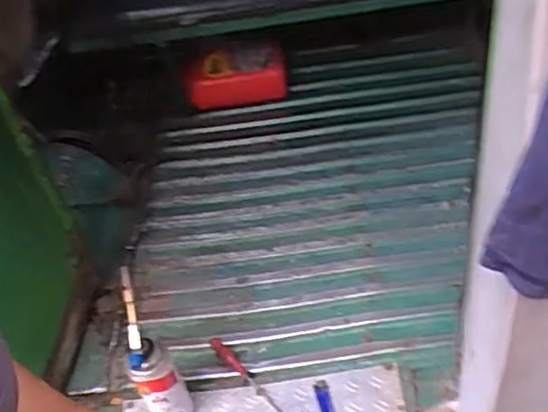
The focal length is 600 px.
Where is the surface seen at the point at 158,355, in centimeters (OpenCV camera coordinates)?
(-16.5, 21.7, 86.2)

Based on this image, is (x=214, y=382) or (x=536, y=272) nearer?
(x=536, y=272)

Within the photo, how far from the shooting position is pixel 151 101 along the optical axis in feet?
5.39

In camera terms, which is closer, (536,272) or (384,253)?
(536,272)

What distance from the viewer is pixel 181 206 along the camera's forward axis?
4.470 ft

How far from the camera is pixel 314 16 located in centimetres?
138.7

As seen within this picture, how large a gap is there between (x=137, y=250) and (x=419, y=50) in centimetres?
93.5

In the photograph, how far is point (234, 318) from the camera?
110.5 cm

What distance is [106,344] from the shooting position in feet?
3.59

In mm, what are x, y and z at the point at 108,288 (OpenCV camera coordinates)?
(-318, 166, 1198)

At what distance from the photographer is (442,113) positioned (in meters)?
1.45

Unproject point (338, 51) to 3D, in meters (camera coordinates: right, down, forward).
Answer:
(0.177, -0.394, 1.672)

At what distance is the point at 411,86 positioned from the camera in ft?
5.04

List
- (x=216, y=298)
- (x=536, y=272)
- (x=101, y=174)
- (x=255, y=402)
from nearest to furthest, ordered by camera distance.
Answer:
1. (x=536, y=272)
2. (x=255, y=402)
3. (x=216, y=298)
4. (x=101, y=174)

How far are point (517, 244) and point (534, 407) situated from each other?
0.28 m

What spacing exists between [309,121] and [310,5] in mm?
246

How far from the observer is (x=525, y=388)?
2.057 feet

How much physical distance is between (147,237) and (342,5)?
64.4 centimetres

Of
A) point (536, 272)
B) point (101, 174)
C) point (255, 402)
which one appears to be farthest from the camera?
point (101, 174)

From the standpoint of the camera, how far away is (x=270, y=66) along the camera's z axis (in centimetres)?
155.8

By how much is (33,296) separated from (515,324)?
0.64m

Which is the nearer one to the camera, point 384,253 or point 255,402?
point 255,402

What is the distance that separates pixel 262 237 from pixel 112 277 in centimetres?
30.4
